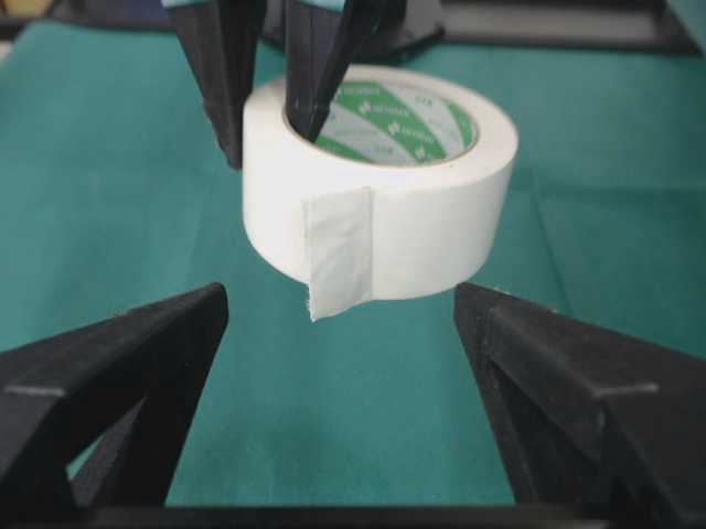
Question: At which pixel can you see the duct tape, and how far away, in meters? Answer absent if you can't see it.
Answer: x=381, y=187, 0.25 m

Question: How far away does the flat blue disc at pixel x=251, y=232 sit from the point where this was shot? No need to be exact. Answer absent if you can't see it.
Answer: absent

